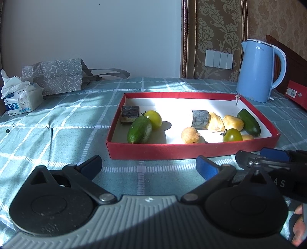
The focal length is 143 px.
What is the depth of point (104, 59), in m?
0.657
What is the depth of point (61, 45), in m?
0.600
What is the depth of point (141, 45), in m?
0.630
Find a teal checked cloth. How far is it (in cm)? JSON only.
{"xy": [57, 134], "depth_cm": 24.6}
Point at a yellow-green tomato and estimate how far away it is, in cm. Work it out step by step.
Location: (153, 119)
Edges: (148, 110), (160, 126)
Size in the image = sqrt((160 - 148)**2 + (126 - 110)**2) = 20 px
Actual size ~ 3.5 cm
Distance = focal length * actual size / size in the image = 143 * 3.5 / 20 = 25.0 cm
